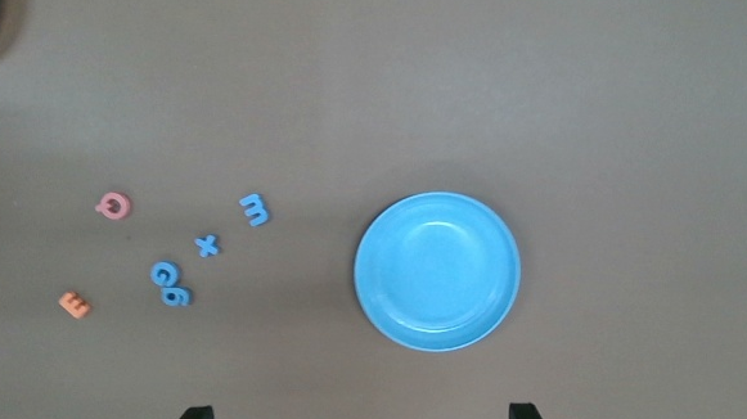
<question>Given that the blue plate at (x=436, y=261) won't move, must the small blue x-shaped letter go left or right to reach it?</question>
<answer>right</answer>
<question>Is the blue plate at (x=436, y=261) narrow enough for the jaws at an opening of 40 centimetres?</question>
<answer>yep</answer>
